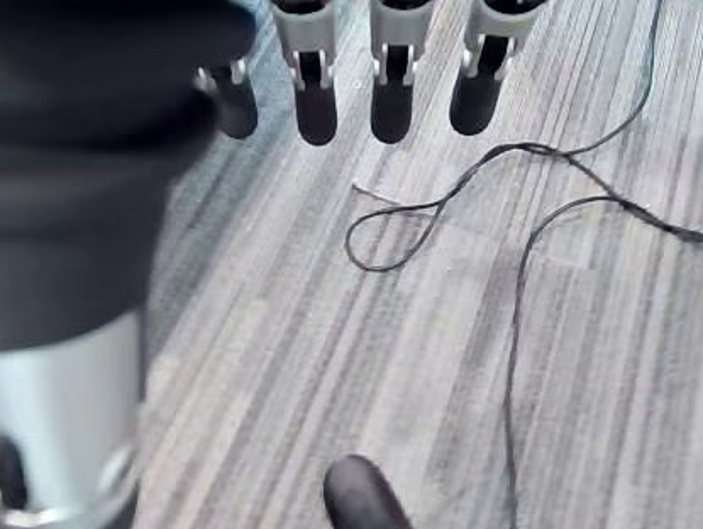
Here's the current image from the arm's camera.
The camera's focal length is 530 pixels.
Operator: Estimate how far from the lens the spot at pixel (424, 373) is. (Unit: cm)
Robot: 59.6 cm
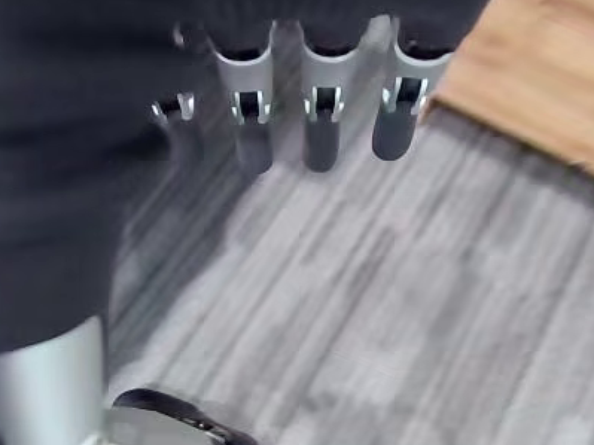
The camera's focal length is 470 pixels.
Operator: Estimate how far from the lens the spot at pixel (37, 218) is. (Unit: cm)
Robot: 7.0 cm
